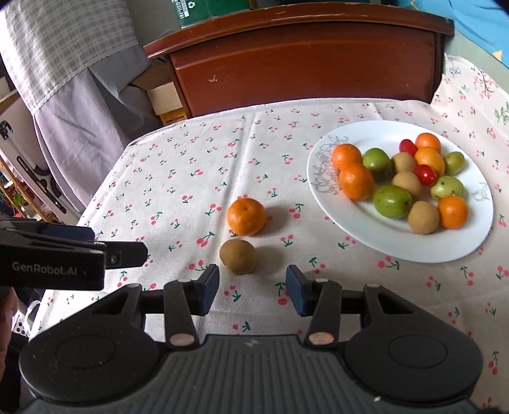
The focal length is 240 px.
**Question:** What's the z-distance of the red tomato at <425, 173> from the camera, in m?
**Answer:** 0.164

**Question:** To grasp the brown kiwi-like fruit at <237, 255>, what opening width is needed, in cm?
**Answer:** 2.5

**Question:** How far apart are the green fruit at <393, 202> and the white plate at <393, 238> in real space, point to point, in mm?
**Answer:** 27

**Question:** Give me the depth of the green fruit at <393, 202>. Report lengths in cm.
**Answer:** 15.8

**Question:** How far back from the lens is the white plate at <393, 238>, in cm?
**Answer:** 15.6

